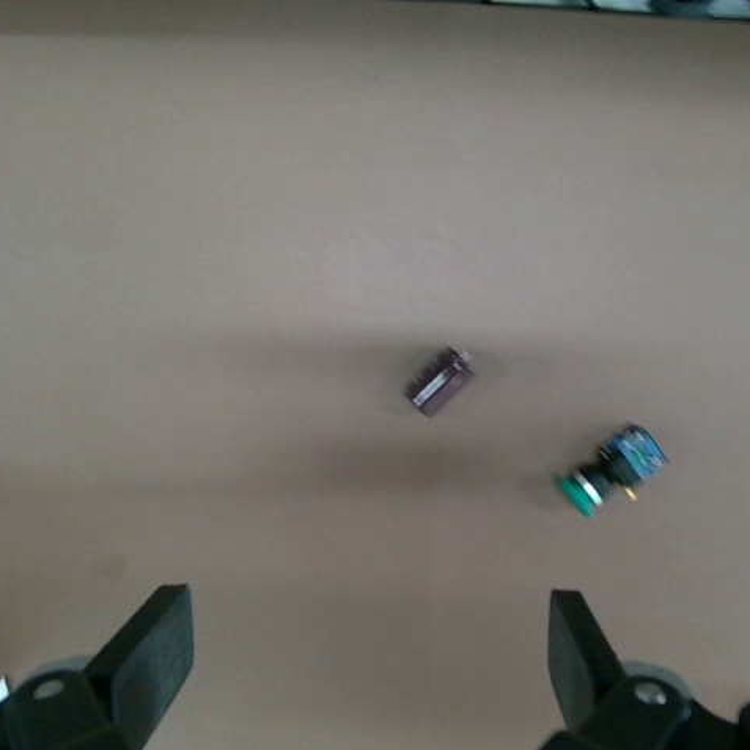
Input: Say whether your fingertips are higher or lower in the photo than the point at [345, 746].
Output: Higher.
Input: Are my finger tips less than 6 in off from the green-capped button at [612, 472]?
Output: No.
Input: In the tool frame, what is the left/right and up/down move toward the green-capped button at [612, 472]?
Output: 6.6 in to the right, 1.9 in down.
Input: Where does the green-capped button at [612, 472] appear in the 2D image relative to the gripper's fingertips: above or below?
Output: Above.
